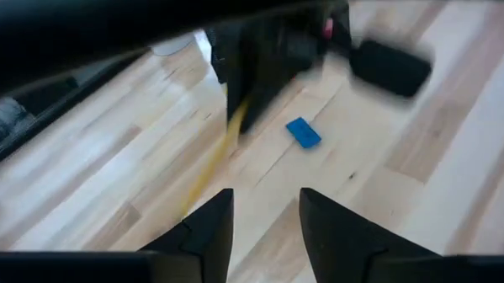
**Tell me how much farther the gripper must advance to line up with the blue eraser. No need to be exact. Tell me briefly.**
Still 21cm.

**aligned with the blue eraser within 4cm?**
nope

